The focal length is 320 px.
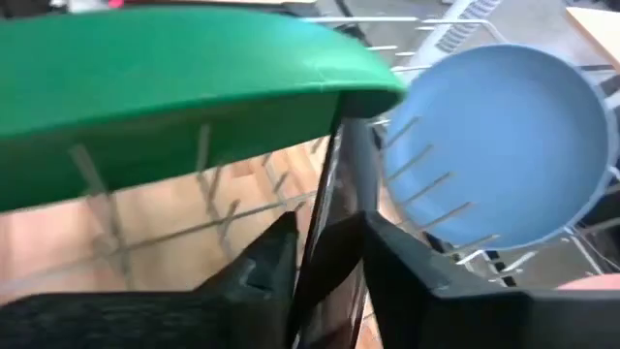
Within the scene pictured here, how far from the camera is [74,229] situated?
10.86 inches

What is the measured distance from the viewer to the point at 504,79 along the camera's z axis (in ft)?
0.966

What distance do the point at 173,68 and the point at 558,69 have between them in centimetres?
31.9

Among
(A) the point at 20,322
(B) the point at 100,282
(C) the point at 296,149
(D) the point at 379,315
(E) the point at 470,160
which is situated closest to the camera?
(A) the point at 20,322

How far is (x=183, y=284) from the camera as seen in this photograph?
0.284 meters

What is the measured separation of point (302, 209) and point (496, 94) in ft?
0.743

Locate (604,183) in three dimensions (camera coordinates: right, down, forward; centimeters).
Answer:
(23.0, 0.9, 24.1)

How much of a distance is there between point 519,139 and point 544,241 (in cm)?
9.3

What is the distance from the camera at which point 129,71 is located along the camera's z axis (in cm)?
6.3

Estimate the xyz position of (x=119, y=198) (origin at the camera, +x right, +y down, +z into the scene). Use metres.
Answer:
(-0.181, 0.025, 0.300)

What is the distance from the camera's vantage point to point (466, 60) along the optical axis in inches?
12.32

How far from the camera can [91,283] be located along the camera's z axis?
262 mm

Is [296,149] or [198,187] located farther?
[296,149]

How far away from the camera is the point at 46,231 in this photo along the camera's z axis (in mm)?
269

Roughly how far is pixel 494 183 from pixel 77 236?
0.385 m

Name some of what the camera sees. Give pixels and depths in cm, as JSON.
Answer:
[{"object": "thin dark plate", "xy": [334, 207], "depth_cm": 9.0}]

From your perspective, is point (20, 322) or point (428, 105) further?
point (428, 105)

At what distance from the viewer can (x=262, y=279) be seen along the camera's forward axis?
2.46 inches
